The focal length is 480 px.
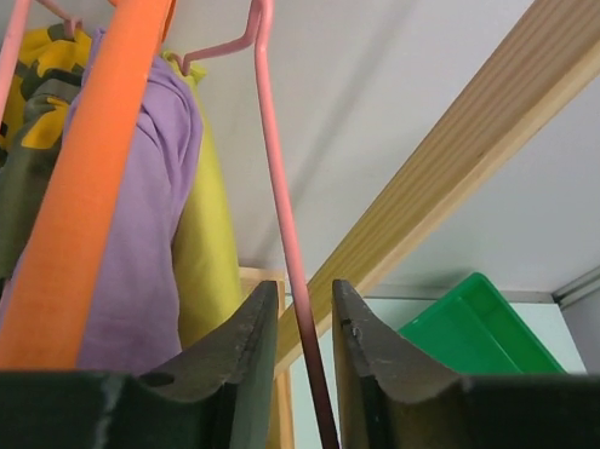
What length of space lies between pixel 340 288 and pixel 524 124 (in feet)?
0.463

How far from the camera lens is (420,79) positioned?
41.5 centimetres

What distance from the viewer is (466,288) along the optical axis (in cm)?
73.0

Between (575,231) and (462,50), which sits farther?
(575,231)

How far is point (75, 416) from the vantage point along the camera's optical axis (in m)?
0.033

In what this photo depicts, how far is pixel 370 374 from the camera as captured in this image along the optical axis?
7.6cm

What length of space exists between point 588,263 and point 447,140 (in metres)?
0.694

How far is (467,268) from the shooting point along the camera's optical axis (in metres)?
0.754

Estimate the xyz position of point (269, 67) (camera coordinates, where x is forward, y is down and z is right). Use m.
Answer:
(0.384, -0.127, -0.024)

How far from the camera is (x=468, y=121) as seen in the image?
0.249 meters

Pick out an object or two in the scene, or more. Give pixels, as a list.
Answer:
- thin pale-pink wire hanger (281, 184)
- thick orange hanger (87, 208)
- lilac garment (152, 243)

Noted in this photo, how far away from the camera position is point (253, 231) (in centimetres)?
58.0

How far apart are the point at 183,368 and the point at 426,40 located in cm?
36.8

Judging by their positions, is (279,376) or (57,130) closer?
(57,130)

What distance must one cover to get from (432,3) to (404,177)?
0.488ft

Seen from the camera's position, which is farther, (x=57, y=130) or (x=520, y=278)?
(x=520, y=278)

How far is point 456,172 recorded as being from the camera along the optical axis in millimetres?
256

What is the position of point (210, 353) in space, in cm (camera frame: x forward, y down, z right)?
(8.9, 2.4, -1.7)
